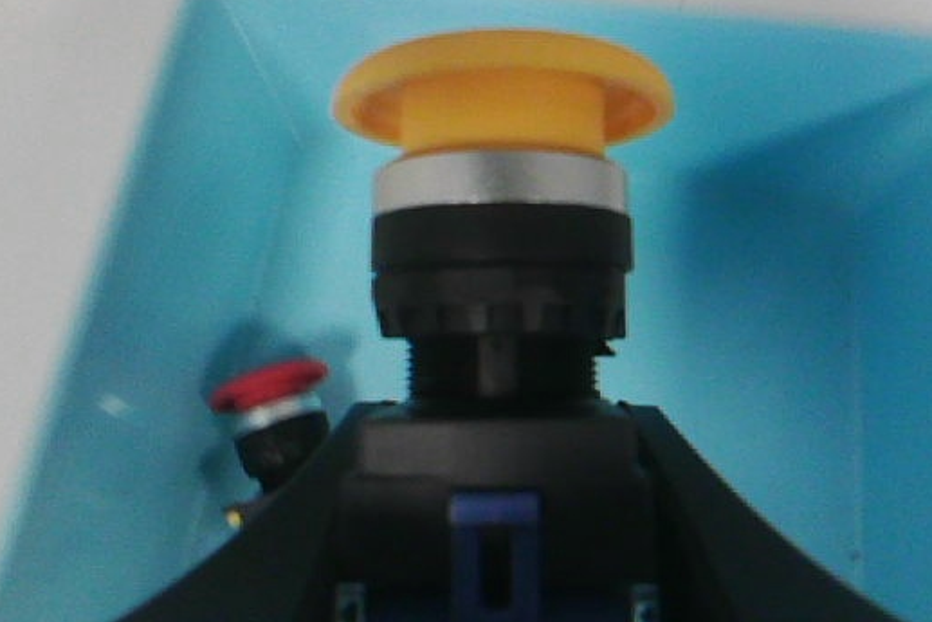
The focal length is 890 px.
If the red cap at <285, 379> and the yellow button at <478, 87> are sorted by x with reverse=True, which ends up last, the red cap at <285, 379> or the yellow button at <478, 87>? the red cap
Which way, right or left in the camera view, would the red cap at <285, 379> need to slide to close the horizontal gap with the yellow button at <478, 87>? right
